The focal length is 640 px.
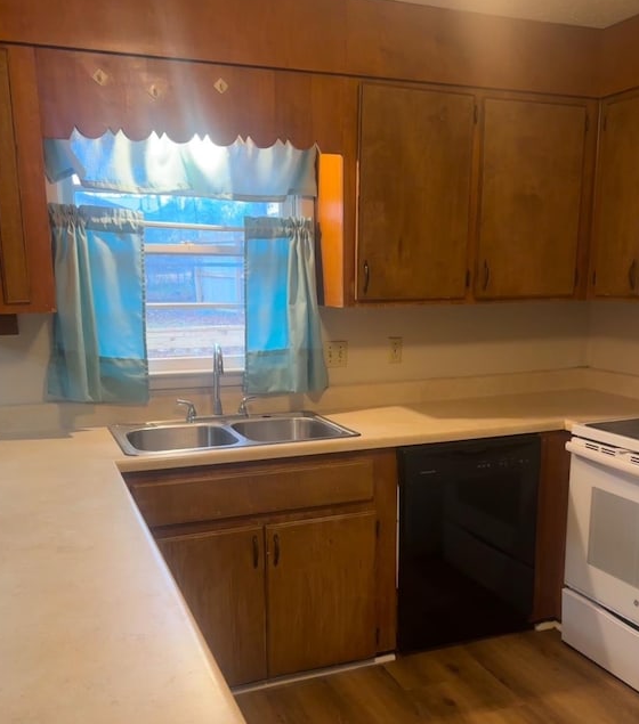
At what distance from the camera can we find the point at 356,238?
246 centimetres

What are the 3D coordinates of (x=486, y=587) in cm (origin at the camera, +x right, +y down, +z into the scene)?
(65, 88, 249)

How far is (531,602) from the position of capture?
2.60 m

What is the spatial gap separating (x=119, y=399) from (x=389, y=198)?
128 centimetres

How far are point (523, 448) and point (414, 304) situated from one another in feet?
2.29

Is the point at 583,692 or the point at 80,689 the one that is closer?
the point at 80,689

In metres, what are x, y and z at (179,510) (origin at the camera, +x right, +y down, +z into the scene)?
(-0.45, 0.48, 2.08)

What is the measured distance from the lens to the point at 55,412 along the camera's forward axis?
95.4 inches

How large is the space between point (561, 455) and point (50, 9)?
237 centimetres

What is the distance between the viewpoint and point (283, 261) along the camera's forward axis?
2.61 metres

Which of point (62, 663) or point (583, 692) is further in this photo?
point (583, 692)

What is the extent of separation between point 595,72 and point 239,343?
1883mm

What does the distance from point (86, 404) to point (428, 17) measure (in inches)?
76.6

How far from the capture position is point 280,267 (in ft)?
8.57

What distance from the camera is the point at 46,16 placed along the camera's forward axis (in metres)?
2.01

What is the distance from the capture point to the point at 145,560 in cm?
124

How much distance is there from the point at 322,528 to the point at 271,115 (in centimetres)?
147

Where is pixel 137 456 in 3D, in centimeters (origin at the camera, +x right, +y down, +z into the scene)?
(-57, 30, 203)

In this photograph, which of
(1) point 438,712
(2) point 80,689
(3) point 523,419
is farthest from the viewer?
(3) point 523,419

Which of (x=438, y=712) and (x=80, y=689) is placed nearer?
(x=80, y=689)

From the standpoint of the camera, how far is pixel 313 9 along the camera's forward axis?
89.8 inches

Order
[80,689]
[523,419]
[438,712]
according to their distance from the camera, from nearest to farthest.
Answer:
1. [80,689]
2. [438,712]
3. [523,419]

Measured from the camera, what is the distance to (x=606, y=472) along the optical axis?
2.30 meters
